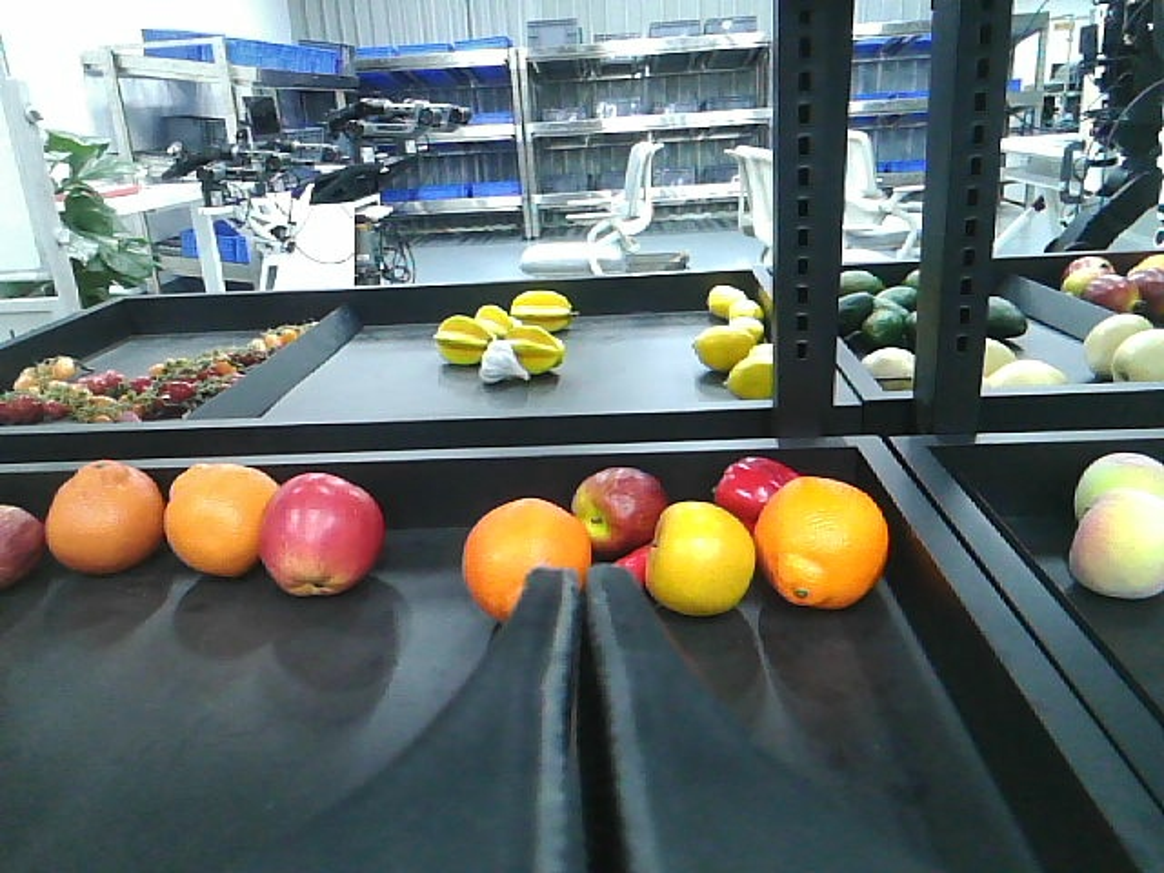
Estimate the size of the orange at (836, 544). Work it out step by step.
Physical size ≈ 9.3 cm
Edges: (753, 533), (887, 552)
Size in pixels = √((887 − 753)² + (552 − 533)²) = 135 px
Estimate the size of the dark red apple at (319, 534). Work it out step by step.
Physical size ≈ 9.3 cm
Edges: (260, 534), (384, 534)
Size in pixels = 384 − 260 = 124 px
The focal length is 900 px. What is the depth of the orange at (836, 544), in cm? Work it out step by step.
Distance from the camera = focal length × physical size / size in pixels = 900 × 9.3 / 135 = 62.0 cm
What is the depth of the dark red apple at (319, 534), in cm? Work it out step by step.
Distance from the camera = focal length × physical size / size in pixels = 900 × 9.3 / 124 = 67.5 cm
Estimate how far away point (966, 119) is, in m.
0.71
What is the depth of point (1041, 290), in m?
1.38
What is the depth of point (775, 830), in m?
0.06
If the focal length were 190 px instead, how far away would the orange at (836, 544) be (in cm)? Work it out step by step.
Distance from the camera = focal length × physical size / size in pixels = 190 × 9.3 / 135 = 13.1 cm
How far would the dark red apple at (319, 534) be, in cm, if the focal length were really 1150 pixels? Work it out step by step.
Distance from the camera = focal length × physical size / size in pixels = 1150 × 9.3 / 124 = 86.2 cm
